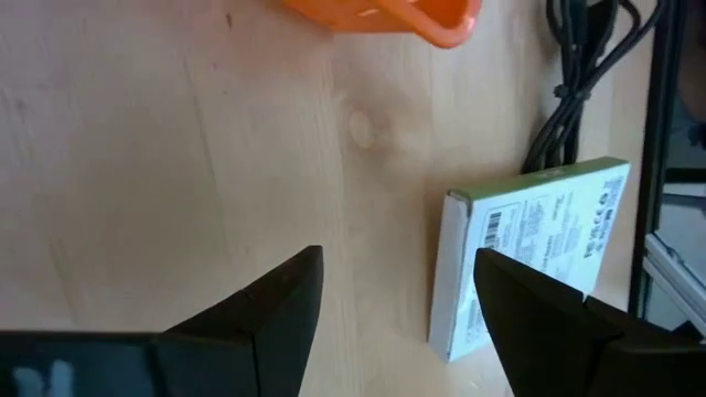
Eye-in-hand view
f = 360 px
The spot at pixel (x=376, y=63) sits 0.139 m from the camera.
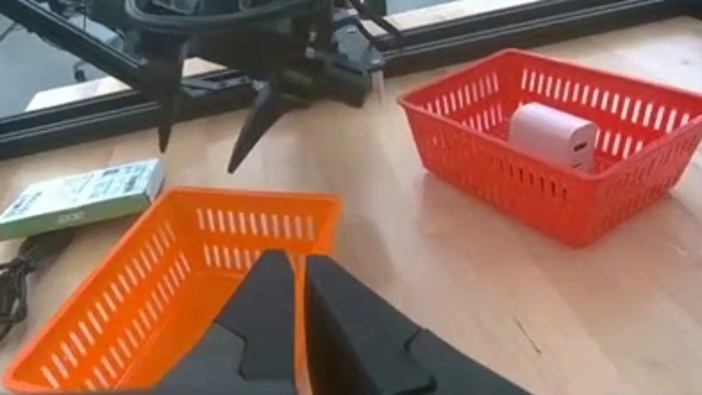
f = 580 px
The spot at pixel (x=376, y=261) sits 0.357 m from the camera.
